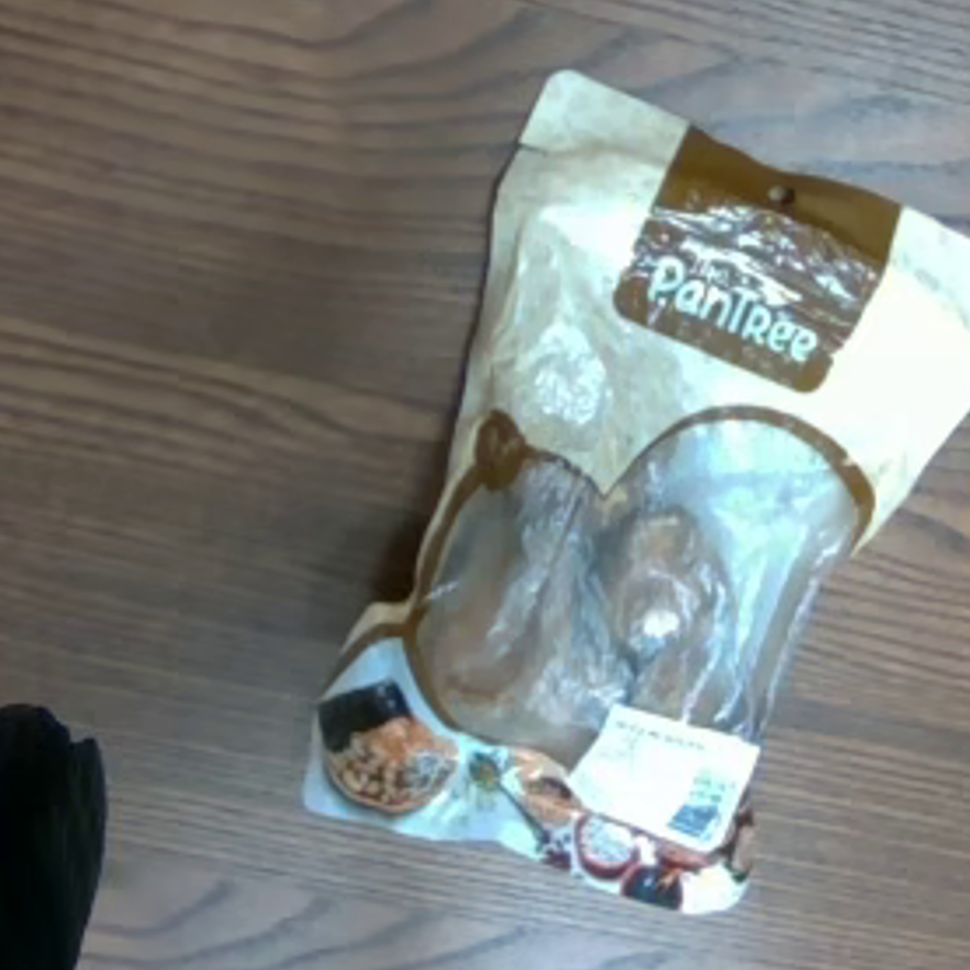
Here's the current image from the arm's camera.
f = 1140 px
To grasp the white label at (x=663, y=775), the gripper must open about five centimetres.
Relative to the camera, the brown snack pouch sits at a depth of thirty-three centimetres.
